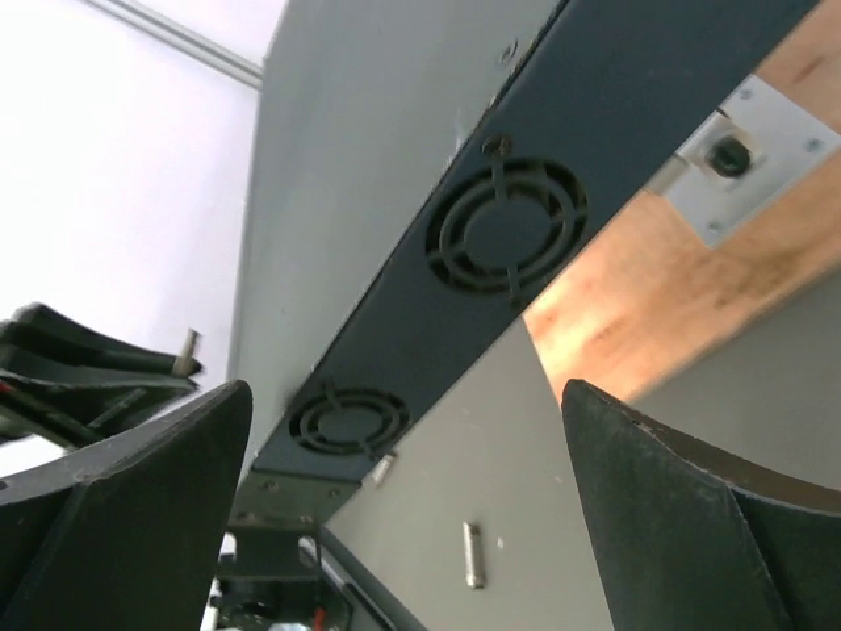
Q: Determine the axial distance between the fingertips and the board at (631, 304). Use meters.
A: 0.198 m.
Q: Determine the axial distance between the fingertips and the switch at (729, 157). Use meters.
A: 0.217 m.
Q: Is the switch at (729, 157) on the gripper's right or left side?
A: Right.
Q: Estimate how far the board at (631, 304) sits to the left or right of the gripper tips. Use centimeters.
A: Right 17.7 cm.
